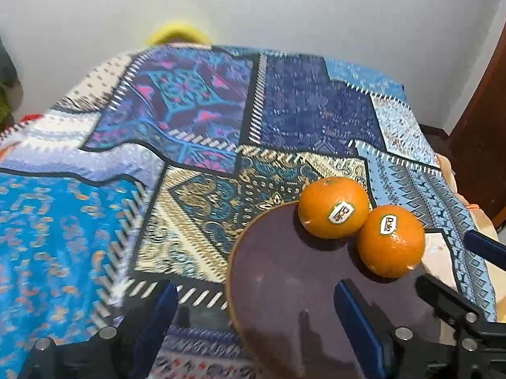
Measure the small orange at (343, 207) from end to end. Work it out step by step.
True size: about 6.1 cm
Opposite edges: (297, 207), (369, 207)
Apparent size = 369 - 297 = 72 px
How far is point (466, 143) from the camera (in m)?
1.411
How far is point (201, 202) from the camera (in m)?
0.233
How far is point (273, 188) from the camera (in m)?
0.263
